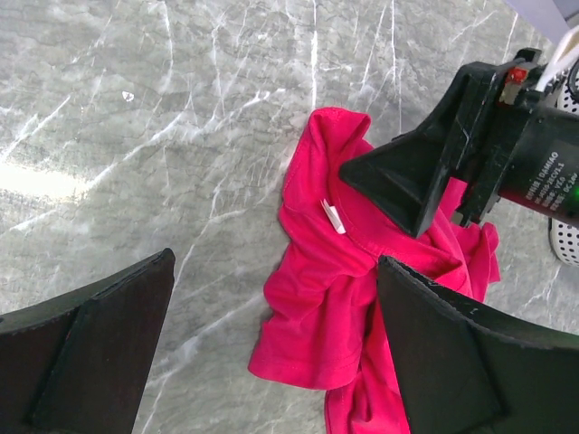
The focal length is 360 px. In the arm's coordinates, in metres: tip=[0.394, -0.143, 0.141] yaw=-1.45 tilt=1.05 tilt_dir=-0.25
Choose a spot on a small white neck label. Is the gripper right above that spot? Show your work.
Small white neck label: at (330, 210)
Going straight down, the gripper lands at: (188, 251)
Error right in the image ≈ 0.100 m
Error up in the image ≈ 0.032 m
Image right, in the arm's axes = (cos(yaw), sin(yaw)) = (cos(-1.45), sin(-1.45)) = (0.121, -0.993)
Image up, in the arm's axes = (-sin(yaw), cos(yaw)) = (0.993, 0.121)
Move = error right × image right + error up × image up = 0.100 × (0.121, -0.993) + 0.032 × (0.993, 0.121) = (0.044, -0.095) m
Target = tip + move = (0.394, -0.143) + (0.044, -0.095) = (0.438, -0.238) m
Length of the move = √(0.044² + (-0.095)²) = 0.105 m
Lined up (within 0.02 m)? 0.105 ≥ 0.02, so no
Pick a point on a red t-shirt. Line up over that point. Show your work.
Red t-shirt: at (322, 341)
Going straight down, the gripper lands at: (188, 251)
Error right in the image ≈ 0.102 m
Error up in the image ≈ -0.072 m
Image right, in the arm's axes = (cos(yaw), sin(yaw)) = (cos(-1.45), sin(-1.45)) = (0.121, -0.993)
Image up, in the arm's axes = (-sin(yaw), cos(yaw)) = (0.993, 0.121)
Move = error right × image right + error up × image up = 0.102 × (0.121, -0.993) + (-0.072) × (0.993, 0.121) = (-0.059, -0.110) m
Target = tip + move = (0.394, -0.143) + (-0.059, -0.110) = (0.335, -0.253) m
Length of the move = √((-0.059)² + (-0.110)²) = 0.125 m
Lined up already (within 0.02 m)? 0.125 ≥ 0.02, so no
